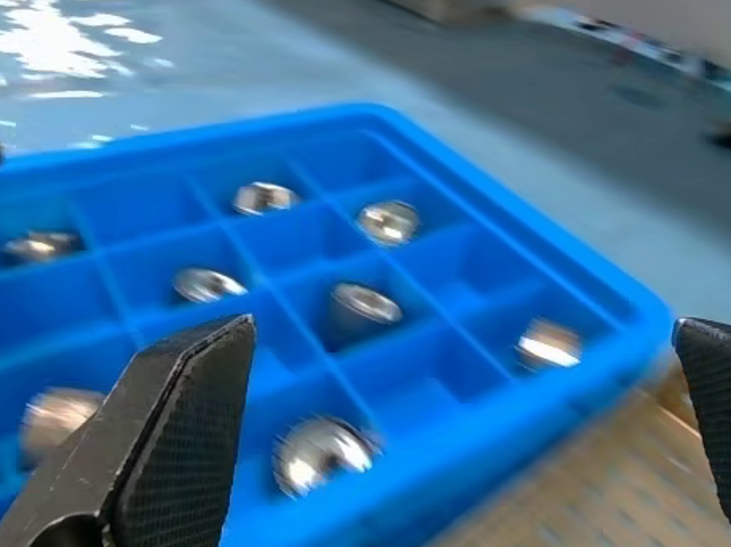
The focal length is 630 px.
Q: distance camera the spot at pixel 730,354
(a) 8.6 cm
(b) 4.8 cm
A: (a) 8.6 cm
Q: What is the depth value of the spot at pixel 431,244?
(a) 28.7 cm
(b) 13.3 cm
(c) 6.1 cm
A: (a) 28.7 cm
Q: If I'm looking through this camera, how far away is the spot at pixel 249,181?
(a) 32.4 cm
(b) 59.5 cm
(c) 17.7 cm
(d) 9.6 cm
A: (a) 32.4 cm
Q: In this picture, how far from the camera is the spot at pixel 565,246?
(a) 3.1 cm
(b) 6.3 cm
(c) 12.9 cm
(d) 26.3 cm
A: (d) 26.3 cm
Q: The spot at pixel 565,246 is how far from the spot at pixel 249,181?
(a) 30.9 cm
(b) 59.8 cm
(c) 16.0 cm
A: (c) 16.0 cm
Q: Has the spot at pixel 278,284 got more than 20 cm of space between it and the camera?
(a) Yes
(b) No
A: (a) Yes
